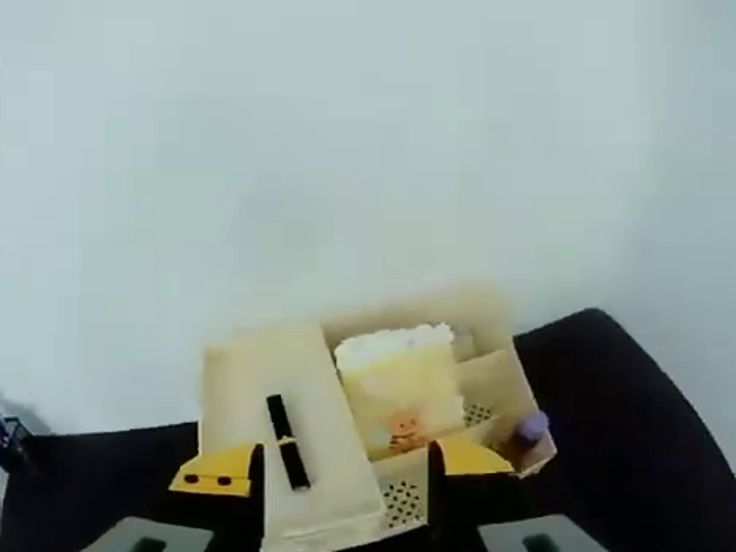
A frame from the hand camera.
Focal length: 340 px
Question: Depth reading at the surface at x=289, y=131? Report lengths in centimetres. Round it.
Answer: That's 26 centimeters.

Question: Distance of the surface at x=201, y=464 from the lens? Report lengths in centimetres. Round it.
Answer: About 8 centimeters from the camera.

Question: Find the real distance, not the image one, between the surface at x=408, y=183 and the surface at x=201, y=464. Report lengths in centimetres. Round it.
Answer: Best guess: 29 centimeters.

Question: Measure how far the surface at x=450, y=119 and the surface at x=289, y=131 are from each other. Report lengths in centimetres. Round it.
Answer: I'd say 15 centimeters.

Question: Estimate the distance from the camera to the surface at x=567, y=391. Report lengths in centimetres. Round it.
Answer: Maybe 31 centimeters.

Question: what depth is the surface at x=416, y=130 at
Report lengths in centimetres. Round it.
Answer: 29 centimeters or so.

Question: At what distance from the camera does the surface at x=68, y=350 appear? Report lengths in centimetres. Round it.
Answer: Roughly 28 centimeters from the viewpoint.

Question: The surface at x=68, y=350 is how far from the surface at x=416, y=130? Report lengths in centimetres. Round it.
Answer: Somewhere around 47 centimeters.

